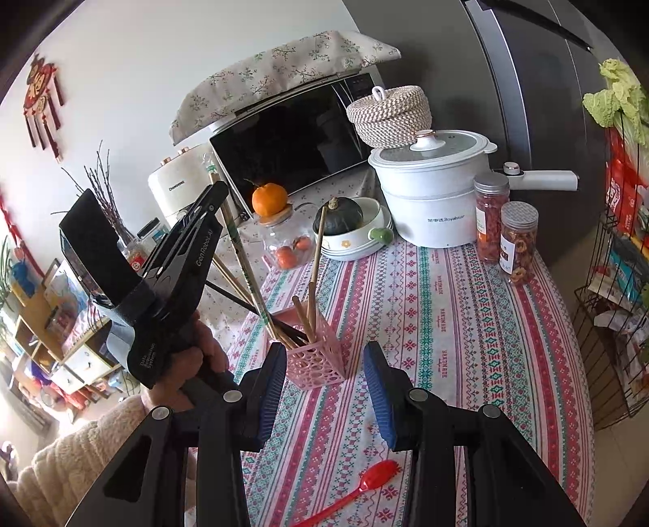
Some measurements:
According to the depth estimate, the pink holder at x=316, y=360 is 29 cm from the camera.
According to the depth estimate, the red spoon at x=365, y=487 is 20 cm from the camera.
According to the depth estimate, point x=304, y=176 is 61 cm from the camera.
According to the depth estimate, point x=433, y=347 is 31 cm from the camera.
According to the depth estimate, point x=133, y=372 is 10 cm from the camera.
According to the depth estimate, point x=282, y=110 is 49 cm from the camera.
